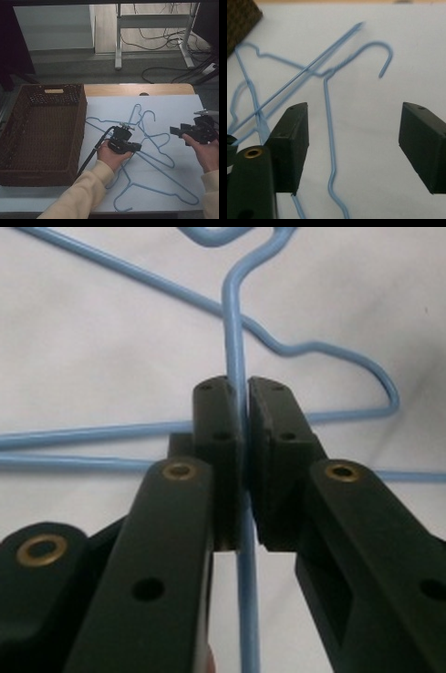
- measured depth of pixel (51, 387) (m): 0.144
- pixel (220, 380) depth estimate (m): 0.120
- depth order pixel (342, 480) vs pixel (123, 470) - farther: pixel (123, 470)
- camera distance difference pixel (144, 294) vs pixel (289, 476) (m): 0.086
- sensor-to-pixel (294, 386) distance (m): 0.190
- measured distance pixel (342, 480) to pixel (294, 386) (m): 0.119
